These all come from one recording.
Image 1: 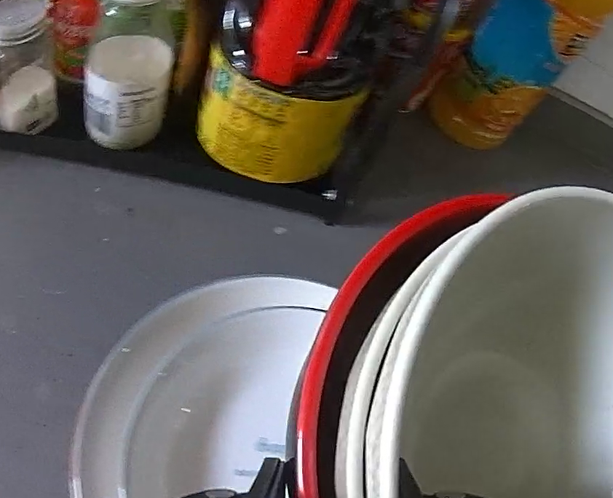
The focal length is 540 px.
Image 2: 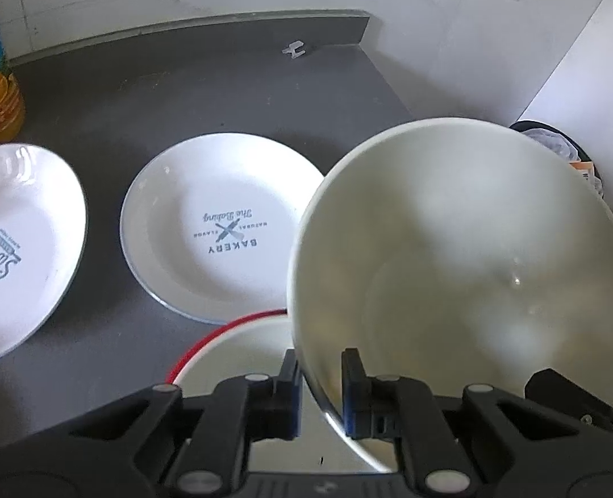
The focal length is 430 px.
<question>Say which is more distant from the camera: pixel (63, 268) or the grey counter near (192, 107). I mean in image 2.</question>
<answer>the grey counter near (192, 107)</answer>
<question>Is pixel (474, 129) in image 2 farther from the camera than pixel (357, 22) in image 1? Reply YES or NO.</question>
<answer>NO</answer>
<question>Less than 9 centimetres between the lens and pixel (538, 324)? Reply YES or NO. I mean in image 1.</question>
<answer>NO</answer>
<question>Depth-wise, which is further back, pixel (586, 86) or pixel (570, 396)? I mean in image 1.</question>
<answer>pixel (586, 86)</answer>
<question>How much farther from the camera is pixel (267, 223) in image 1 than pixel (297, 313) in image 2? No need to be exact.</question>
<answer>23 centimetres</answer>
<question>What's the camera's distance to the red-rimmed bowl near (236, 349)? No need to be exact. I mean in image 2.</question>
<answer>20 centimetres</answer>
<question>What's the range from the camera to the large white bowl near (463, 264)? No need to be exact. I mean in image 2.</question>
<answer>19 centimetres</answer>
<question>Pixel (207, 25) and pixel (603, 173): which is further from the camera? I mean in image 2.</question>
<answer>pixel (603, 173)</answer>
